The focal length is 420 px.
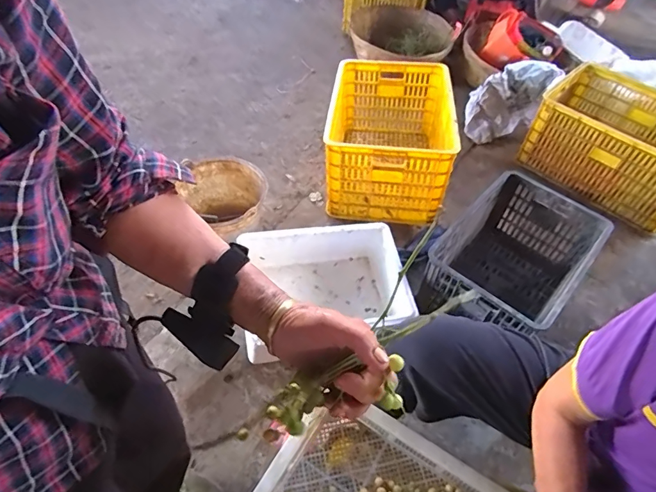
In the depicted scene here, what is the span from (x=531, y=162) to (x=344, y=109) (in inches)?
32.86

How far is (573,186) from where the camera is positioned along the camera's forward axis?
5.574 feet

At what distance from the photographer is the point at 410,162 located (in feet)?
4.335

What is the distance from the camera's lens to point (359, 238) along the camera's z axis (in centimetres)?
126.6

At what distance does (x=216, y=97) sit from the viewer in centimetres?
206.3

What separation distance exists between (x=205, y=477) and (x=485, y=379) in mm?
700

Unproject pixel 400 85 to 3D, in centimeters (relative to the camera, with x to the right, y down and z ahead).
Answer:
(30.0, -66.2, 175.2)

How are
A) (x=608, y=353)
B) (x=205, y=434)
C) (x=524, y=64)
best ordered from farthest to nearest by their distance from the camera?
(x=524, y=64), (x=205, y=434), (x=608, y=353)

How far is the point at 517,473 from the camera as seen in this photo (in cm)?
109.9

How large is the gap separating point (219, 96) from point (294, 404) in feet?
5.093

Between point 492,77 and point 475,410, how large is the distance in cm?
157.2

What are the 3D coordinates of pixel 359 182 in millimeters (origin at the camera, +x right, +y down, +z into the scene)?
(106, -211, 1417)

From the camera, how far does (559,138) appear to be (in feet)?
5.244

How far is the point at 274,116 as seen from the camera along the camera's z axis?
2.018m

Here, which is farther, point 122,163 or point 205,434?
point 205,434

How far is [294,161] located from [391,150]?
2.009 feet

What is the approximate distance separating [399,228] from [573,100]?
105.6 cm

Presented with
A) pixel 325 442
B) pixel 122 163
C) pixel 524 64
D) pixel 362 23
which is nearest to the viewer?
pixel 122 163

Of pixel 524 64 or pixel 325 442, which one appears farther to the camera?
pixel 524 64

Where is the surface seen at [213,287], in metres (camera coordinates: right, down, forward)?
(-0.101, 0.037, 0.376)

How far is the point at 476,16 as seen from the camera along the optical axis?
2318mm

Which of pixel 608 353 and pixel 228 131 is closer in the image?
pixel 608 353

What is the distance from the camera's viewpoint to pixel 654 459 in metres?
0.525
